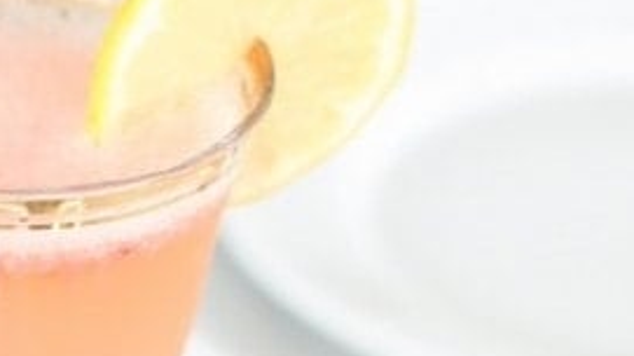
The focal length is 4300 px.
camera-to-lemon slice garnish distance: 66 cm
